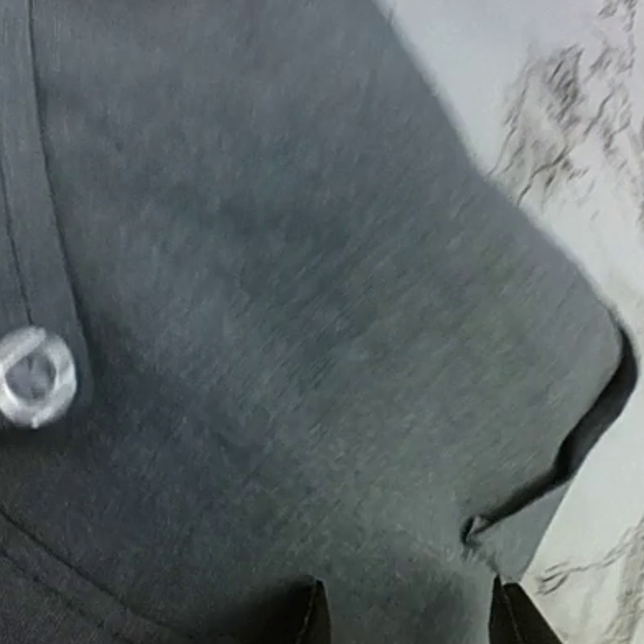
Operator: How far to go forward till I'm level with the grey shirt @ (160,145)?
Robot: 44 millimeters ahead.
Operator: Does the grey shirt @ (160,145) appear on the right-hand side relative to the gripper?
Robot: No.
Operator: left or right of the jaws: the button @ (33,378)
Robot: It's left for the button @ (33,378).
